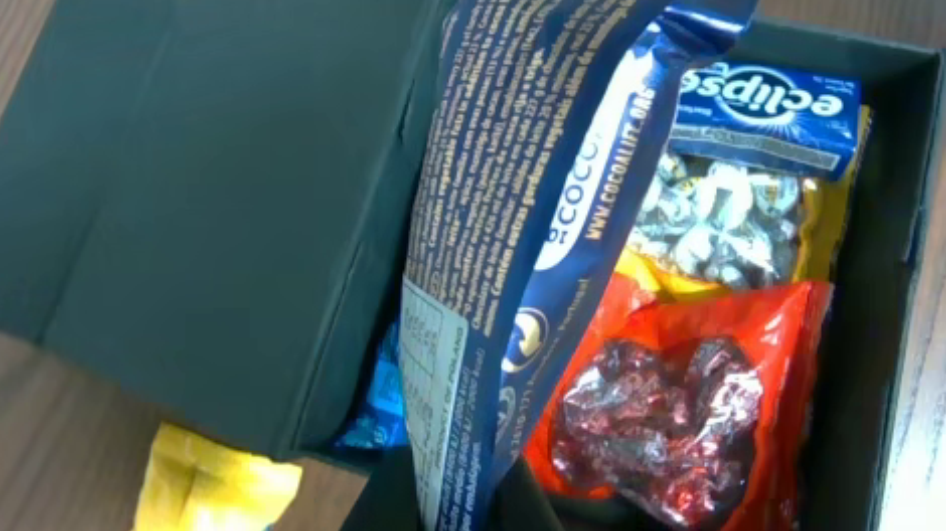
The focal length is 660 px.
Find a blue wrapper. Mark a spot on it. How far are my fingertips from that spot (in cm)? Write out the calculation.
Where the fingertips would meet: pixel (440, 481), depth ≈ 9.5 cm
Blue wrapper: pixel (767, 117), depth ≈ 24.0 cm
Forward = object depth − fingertip depth = 24.0 − 9.5 = 14.5 cm
Right of the fingertips ≈ 11.9 cm
Down from the fingertips ≈ -8.3 cm
Straight-line distance = √(forward² + right² + down²) = √(14.5² + 11.9² + (-8.3)²) = 20.5 cm
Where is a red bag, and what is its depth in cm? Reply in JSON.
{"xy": [669, 431], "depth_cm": 23.8}
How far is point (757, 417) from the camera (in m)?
0.232
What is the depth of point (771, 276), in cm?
25.5
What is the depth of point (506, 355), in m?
0.070
